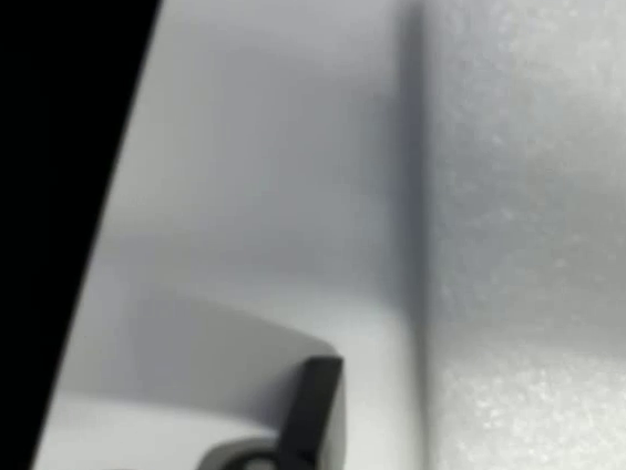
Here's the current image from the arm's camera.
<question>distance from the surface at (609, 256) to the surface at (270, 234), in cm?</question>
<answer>6.6 cm.</answer>
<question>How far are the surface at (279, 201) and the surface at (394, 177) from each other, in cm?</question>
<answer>2.1 cm.</answer>
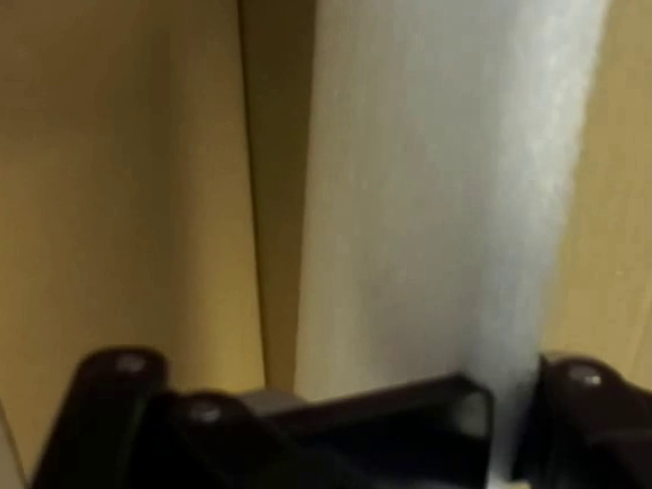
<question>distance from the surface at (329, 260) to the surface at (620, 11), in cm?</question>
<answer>11.2 cm.</answer>
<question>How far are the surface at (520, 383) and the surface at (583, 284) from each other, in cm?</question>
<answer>14.3 cm.</answer>
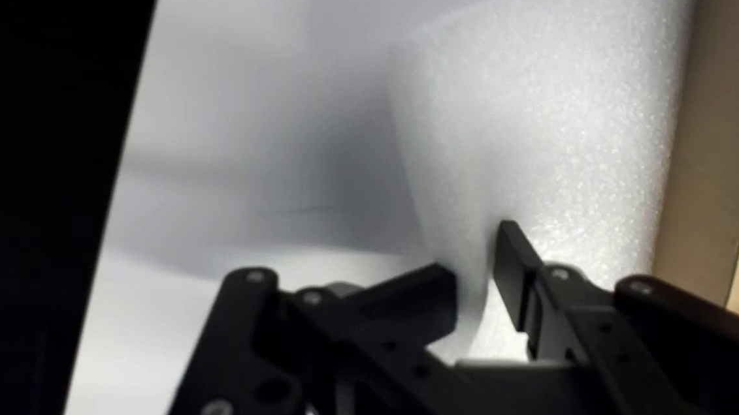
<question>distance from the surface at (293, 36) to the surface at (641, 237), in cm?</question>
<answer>15.0 cm.</answer>
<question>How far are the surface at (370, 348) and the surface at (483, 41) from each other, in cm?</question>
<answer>10.1 cm.</answer>
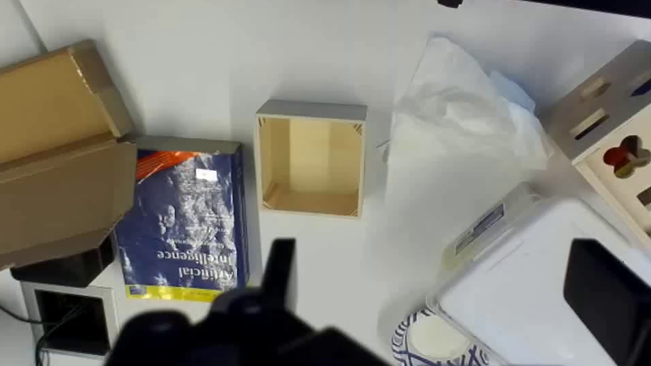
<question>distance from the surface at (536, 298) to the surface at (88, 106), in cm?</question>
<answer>62.8 cm.</answer>
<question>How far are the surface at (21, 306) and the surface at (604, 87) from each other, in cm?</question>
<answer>94.1 cm.</answer>
